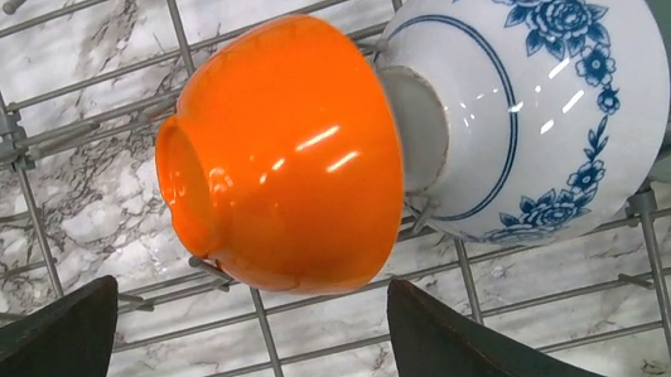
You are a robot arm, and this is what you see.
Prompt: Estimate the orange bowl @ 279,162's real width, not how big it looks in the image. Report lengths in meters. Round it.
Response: 0.09 meters

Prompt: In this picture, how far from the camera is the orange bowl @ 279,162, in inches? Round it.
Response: 6 inches

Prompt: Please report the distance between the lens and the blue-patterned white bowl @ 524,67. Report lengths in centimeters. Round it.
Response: 15 centimeters

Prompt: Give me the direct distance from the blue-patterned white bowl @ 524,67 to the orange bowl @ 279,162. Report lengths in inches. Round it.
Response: 3 inches

